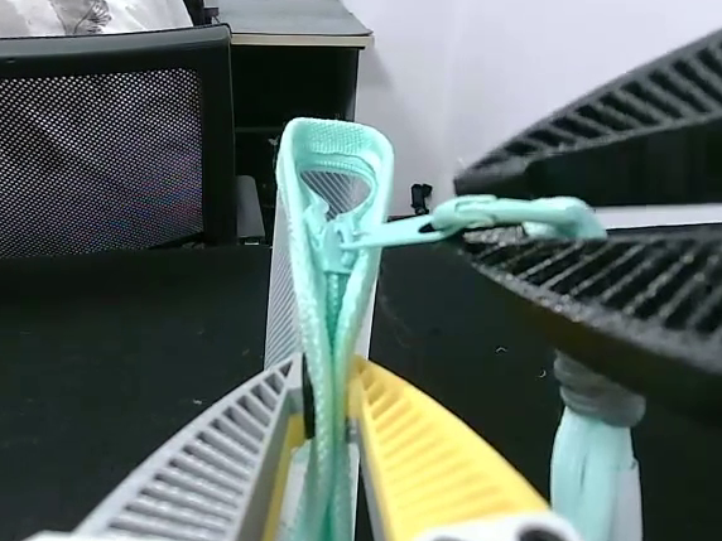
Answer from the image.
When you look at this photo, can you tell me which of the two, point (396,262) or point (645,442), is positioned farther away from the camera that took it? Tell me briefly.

Seen from the camera, of point (396,262) and point (645,442) the further one is point (396,262).

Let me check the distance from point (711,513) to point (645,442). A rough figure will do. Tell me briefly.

As the crow flies, point (711,513) to point (645,442) is 5 cm.

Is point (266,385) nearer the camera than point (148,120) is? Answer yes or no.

yes

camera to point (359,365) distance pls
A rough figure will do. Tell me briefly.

The distance from the camera to point (359,365) is 12 cm.

